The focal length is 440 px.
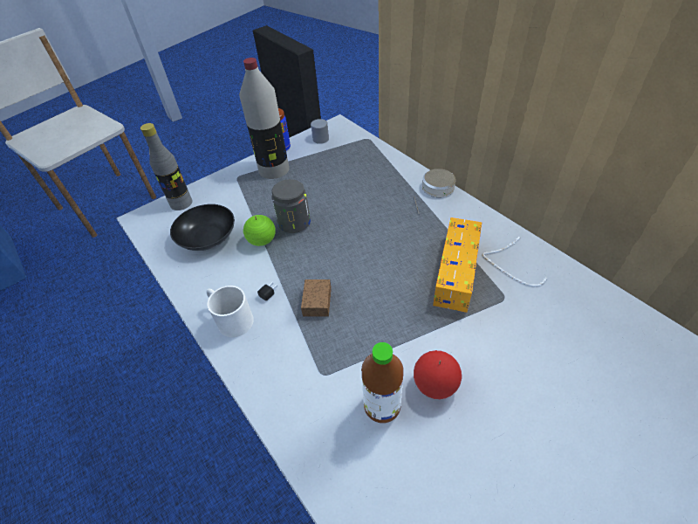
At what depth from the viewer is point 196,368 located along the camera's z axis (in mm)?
1779

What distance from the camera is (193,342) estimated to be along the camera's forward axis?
1.864m

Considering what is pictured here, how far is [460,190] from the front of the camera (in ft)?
3.774

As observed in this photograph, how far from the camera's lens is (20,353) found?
1.876 metres

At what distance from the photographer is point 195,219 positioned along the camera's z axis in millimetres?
1106

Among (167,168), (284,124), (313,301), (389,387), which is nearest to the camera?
(389,387)

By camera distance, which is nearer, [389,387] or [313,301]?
[389,387]

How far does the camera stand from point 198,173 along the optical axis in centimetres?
266.9

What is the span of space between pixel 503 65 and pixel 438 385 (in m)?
0.807

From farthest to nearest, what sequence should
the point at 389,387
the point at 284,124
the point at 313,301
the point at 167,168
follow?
1. the point at 284,124
2. the point at 167,168
3. the point at 313,301
4. the point at 389,387

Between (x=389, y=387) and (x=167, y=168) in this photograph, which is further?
(x=167, y=168)

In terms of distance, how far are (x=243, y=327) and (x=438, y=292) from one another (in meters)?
0.397

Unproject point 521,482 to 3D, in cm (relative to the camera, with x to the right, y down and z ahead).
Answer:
(26.9, 34.4, 68.0)

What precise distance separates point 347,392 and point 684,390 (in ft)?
1.938

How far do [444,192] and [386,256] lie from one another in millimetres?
254

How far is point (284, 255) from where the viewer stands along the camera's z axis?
40.45 inches

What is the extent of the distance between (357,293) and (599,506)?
21.56 inches

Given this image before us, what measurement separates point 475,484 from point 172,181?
3.080 feet

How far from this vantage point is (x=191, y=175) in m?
2.661

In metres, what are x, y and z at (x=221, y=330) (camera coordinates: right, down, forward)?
(-0.258, 0.138, 0.879)

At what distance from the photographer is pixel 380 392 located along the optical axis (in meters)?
0.664

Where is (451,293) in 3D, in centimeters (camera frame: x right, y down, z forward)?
(20.3, 6.1, 86.1)

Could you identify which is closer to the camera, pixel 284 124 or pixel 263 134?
pixel 263 134
